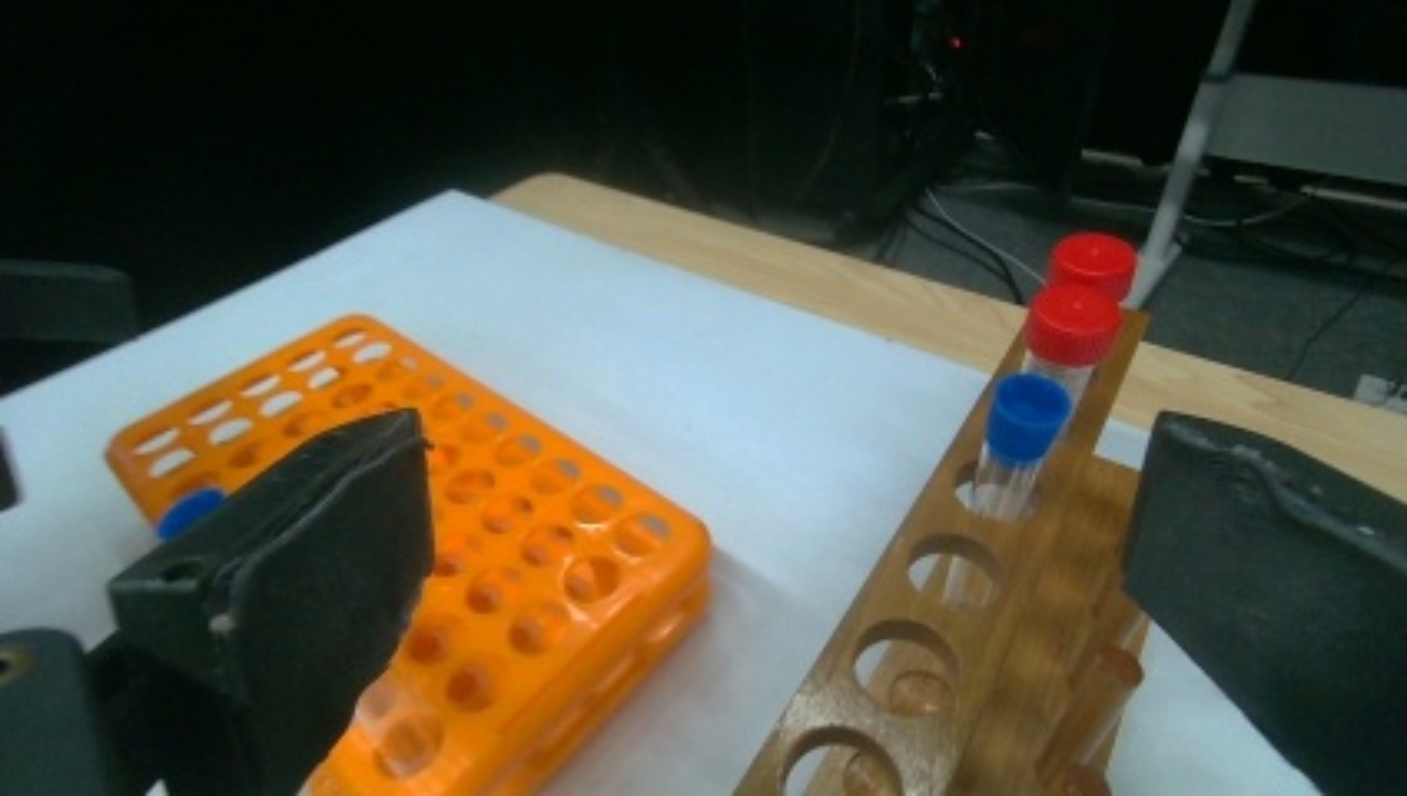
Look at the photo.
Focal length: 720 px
From end to end, how long is the blue cap located at (1027, 416)? I need it in cm.
2.0
How wide is the blue cap located at (1027, 416) where the fingers would close on it? I need it in cm.
1.3
